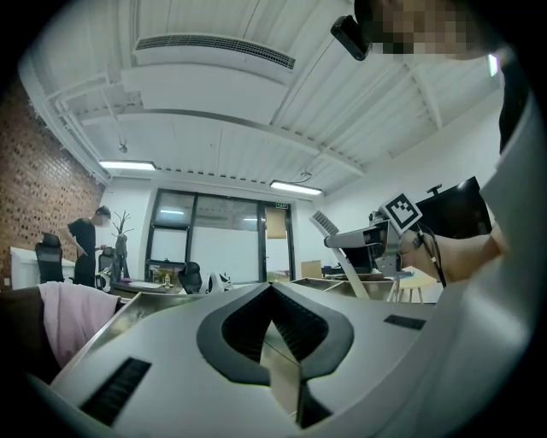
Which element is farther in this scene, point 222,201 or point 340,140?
point 222,201

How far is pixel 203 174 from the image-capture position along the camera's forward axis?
8.972 feet

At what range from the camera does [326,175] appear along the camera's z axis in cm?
304.0

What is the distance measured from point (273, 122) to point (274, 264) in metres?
3.10

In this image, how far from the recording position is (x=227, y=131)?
1.72m

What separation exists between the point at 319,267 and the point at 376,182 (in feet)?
8.60

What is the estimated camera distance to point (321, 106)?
142.0 centimetres

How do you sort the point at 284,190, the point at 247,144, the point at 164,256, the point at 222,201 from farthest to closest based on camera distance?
the point at 284,190, the point at 222,201, the point at 164,256, the point at 247,144

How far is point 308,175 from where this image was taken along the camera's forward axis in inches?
118.40

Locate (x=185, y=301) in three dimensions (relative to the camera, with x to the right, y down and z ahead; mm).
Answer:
(-304, 291, 347)

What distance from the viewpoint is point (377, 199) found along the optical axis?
7.912ft

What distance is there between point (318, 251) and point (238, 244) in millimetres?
2300

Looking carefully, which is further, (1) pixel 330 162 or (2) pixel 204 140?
(1) pixel 330 162

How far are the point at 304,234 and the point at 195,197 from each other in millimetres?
3103

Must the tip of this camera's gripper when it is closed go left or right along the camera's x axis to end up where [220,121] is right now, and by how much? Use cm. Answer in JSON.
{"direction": "left", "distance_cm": 66.1}

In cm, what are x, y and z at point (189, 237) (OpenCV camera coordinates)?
(-188.3, 44.7, 258.5)

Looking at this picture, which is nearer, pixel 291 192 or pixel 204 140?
pixel 204 140

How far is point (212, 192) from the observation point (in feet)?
10.02

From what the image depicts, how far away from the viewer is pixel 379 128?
158.2 cm

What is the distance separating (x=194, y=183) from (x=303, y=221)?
10.166 feet

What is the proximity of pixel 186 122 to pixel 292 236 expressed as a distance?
3529 millimetres

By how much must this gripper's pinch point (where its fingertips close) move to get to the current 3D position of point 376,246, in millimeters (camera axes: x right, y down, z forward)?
(191, 3, 96)

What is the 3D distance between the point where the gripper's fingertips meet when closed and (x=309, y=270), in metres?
3.63

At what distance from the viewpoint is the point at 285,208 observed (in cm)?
386.5

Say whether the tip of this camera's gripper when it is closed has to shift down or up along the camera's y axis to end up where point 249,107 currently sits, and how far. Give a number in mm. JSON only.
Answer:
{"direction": "up", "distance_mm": 1195}

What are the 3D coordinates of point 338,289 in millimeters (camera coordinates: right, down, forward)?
(280, 312, 480)

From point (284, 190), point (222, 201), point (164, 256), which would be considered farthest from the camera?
point (284, 190)
